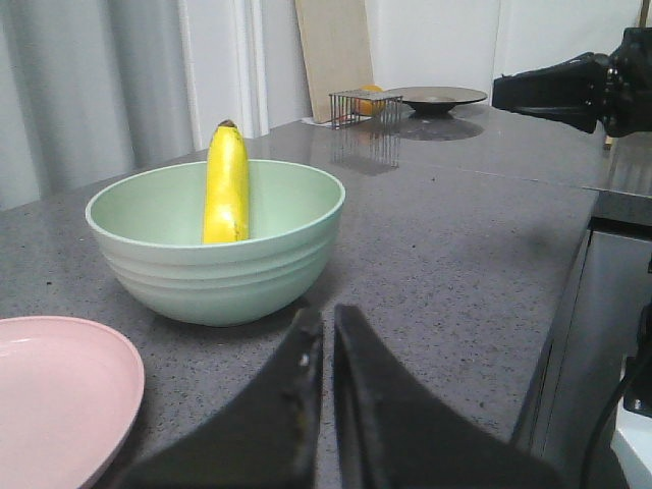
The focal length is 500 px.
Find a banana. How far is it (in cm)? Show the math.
Pixel: (227, 168)
Edge pixels: (206, 181), (248, 181)
Apparent size = 248 - 206 = 42 px
Physical size ~ 3.7 cm
Distance from the camera = focal length * physical size / apparent size = 500 * 3.7 / 42 = 44.0 cm
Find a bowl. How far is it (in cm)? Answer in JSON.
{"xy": [146, 218], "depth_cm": 44.8}
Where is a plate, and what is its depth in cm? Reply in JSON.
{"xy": [71, 372], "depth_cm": 33.6}
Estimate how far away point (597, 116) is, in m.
0.358
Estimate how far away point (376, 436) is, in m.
0.062
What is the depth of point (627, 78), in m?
0.336
